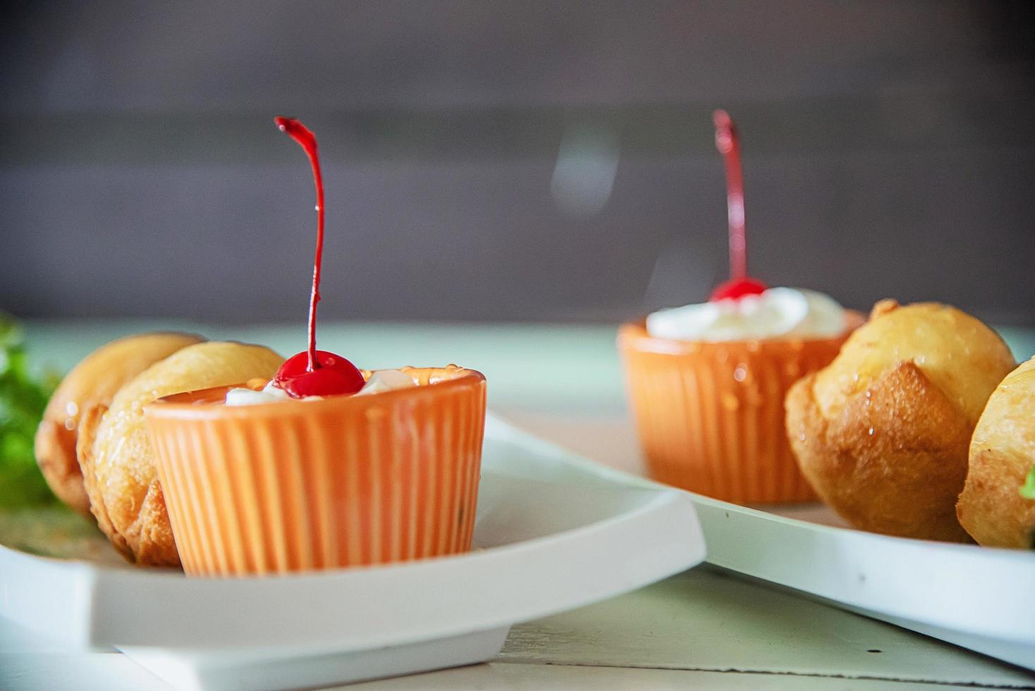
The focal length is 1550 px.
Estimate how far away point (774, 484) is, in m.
0.455
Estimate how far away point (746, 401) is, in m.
0.458
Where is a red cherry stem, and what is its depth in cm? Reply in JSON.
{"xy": [316, 261], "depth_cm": 33.7}
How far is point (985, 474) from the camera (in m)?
0.324
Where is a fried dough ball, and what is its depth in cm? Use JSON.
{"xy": [897, 418], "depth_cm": 35.8}
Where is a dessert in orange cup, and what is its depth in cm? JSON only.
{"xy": [322, 460], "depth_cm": 30.3}
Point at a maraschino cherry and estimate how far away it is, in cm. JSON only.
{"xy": [315, 361], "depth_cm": 33.1}
